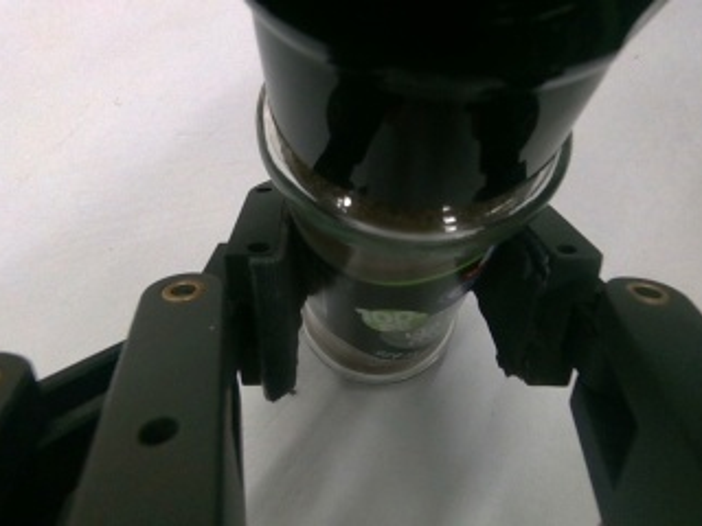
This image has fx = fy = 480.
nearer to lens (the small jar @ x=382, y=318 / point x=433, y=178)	point x=433, y=178
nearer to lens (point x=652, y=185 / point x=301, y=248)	point x=301, y=248
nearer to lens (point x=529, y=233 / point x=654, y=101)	point x=529, y=233
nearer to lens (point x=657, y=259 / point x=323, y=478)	point x=323, y=478
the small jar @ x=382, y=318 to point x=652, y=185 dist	5.0 inches
